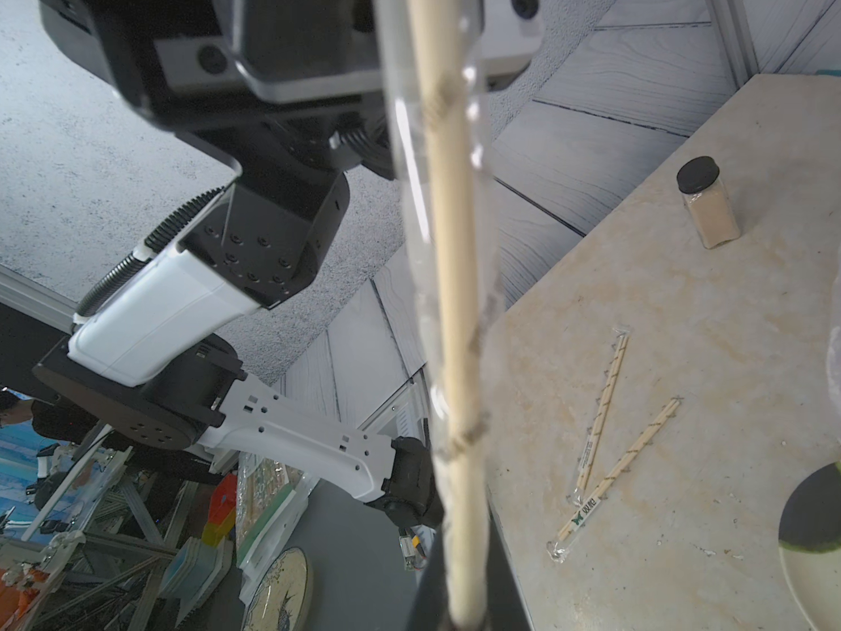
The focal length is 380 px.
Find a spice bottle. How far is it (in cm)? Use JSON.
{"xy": [704, 193], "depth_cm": 43.7}
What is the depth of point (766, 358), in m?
0.385
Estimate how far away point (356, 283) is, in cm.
65.5
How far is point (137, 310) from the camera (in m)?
0.251
